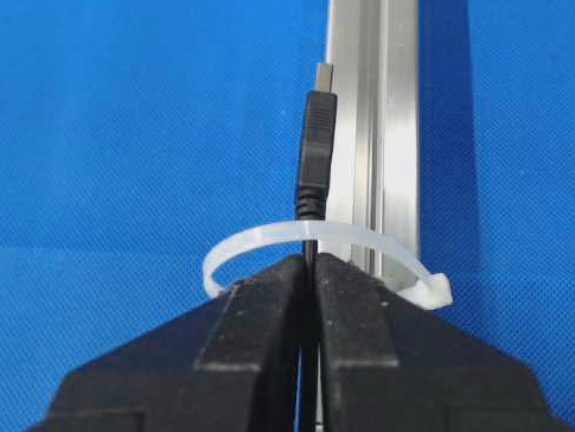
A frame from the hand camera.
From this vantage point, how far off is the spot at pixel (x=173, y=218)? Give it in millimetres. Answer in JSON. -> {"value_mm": 249}
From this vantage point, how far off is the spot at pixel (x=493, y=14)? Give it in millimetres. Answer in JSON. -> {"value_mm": 289}
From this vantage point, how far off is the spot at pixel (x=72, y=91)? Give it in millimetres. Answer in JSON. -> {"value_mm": 276}
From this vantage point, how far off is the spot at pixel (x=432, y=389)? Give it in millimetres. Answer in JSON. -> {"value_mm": 76}
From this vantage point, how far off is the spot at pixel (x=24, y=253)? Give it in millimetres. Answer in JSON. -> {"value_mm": 244}
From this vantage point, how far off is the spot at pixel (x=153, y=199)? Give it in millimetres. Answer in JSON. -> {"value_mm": 253}
